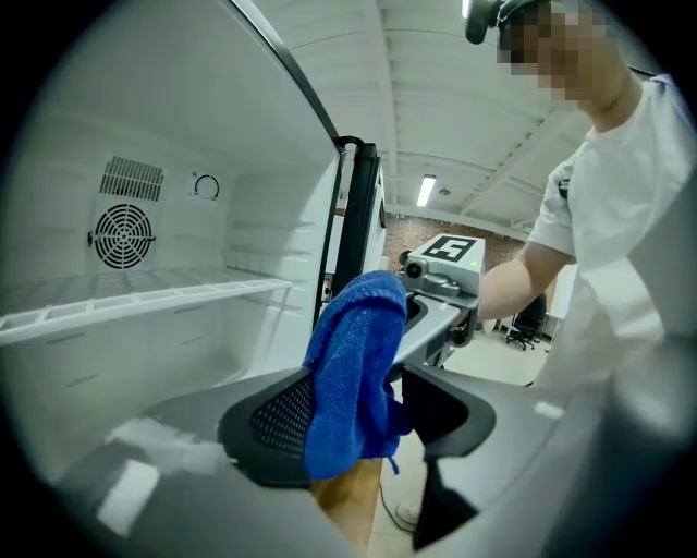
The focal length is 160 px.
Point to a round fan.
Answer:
(121,235)

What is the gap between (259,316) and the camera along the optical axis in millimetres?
246

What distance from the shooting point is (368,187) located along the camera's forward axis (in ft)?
0.691

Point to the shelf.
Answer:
[143, 303]

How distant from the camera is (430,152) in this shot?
1.915 metres

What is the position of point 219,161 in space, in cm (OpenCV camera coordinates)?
(-22.8, -20.5, 19.3)

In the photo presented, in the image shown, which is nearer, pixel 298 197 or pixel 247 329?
pixel 298 197

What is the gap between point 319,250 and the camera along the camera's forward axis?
219mm

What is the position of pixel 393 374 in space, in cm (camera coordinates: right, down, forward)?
(2.6, 6.0, 9.9)

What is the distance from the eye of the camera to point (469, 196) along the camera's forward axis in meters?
2.683

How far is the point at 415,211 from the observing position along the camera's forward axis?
358.2 cm

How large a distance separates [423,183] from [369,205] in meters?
2.701

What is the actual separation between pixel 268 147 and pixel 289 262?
6.64 inches

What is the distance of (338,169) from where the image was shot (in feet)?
0.683

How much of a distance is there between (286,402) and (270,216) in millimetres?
245

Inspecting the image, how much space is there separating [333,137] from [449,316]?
0.252m

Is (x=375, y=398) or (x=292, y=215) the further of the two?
(x=292, y=215)

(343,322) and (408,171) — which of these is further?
(408,171)

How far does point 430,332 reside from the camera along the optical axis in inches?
4.55
